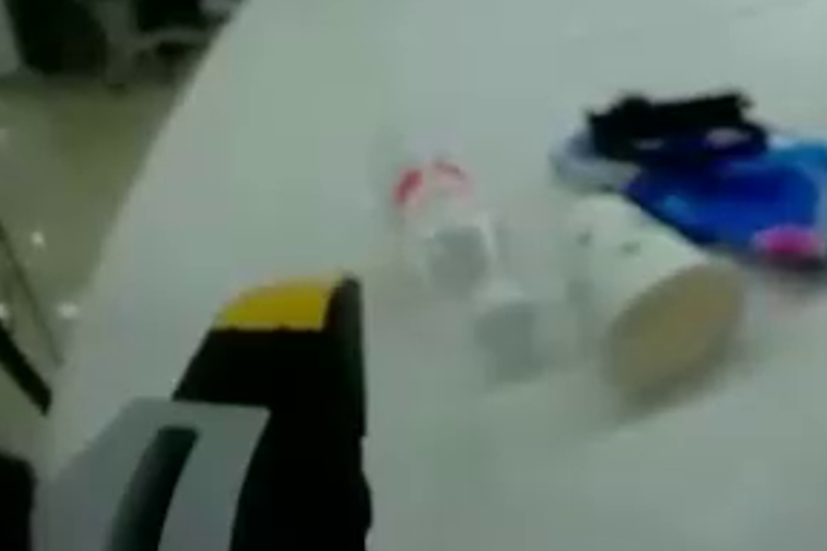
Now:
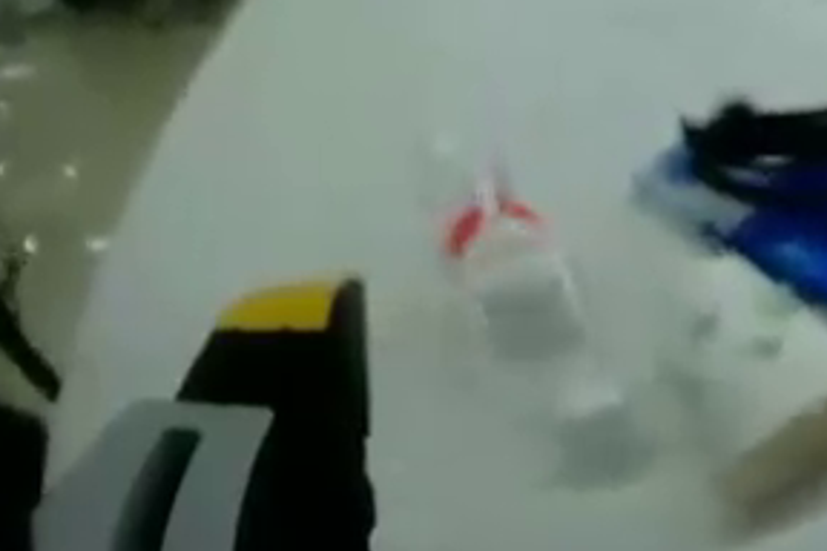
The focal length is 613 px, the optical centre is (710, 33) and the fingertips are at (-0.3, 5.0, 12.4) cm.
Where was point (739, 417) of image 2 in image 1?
[609, 306]
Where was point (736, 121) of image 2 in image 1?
[634, 110]
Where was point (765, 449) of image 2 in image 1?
[623, 321]
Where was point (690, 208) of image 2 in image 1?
[596, 176]
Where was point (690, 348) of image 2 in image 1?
[574, 255]
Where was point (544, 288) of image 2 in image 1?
[468, 230]
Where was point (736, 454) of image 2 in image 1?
[604, 330]
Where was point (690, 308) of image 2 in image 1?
[574, 230]
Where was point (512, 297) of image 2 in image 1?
[443, 238]
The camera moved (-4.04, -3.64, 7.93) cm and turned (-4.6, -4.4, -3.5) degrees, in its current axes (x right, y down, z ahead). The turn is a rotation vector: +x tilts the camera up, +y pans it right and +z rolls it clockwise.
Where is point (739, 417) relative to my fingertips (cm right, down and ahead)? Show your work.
Match in image 1: (609, 306)
Lens distortion: too large to triangulate
Depth by eye ≈ 17.0 cm
Right of the camera ≈ 0.9 cm
Down from the camera ≈ 12.4 cm
From the fingertips = (right, down, depth) - fingertips = (0.9, 12.4, 17.0) - (-0.3, 5.0, 12.4) = (1.2, 7.4, 4.6) cm
Between the fingers? no
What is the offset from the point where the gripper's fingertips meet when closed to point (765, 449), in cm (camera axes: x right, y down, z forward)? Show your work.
Match in image 1: (623, 321)
Lens distortion: too large to triangulate
Depth by eye ≈ 16.3 cm
Right of the camera ≈ 1.8 cm
Down from the camera ≈ 13.3 cm
From the fingertips = (right, down, depth) - fingertips = (1.8, 13.3, 16.3) - (-0.3, 5.0, 12.4) = (2.1, 8.3, 3.9) cm
Between the fingers? no
